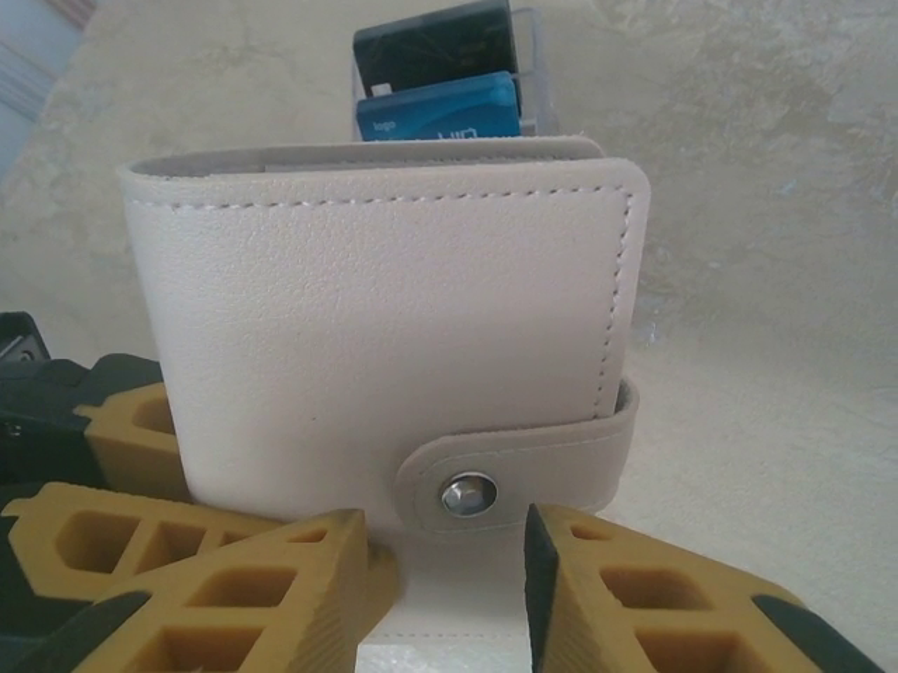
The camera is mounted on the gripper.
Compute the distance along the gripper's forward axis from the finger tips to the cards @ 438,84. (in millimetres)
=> around 244 millimetres
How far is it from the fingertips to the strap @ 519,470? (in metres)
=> around 0.016 metres
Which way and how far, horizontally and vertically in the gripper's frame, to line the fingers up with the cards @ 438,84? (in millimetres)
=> left: 8 millimetres and up: 59 millimetres
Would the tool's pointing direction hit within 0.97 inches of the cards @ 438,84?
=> no
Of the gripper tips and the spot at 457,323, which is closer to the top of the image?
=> the spot at 457,323
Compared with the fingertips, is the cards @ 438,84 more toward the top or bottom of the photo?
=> top
